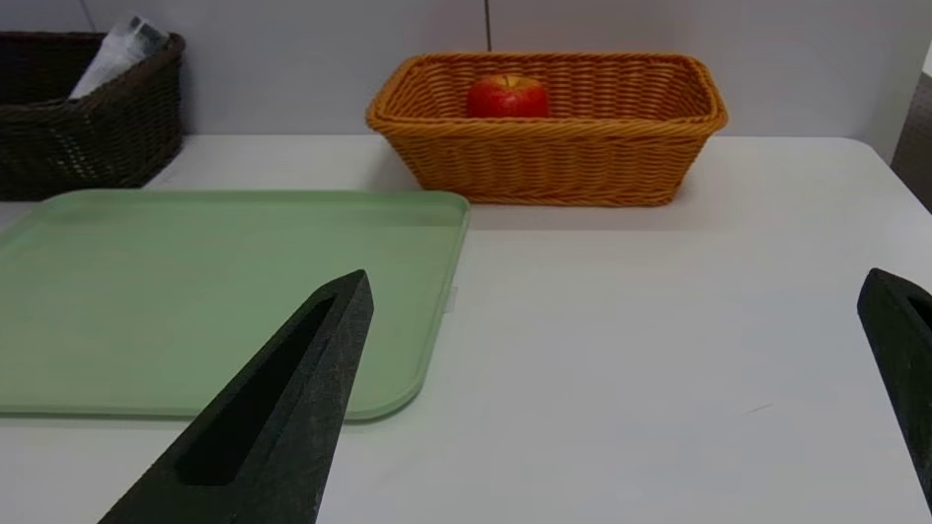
Q: To push the dark basket seen at (20,144) aside, should the gripper travel along the right or left part of the frame?
A: left
Q: Suppose a camera move to centre the dark basket seen at (20,144) is too small. Which side of centre will the dark basket seen at (20,144) still be on, left or right?
A: left
Q: Within the frame, could more equal-width items be lined up side by side to the right of the orange-tan basket seen at (607,154) than to its left?
A: no
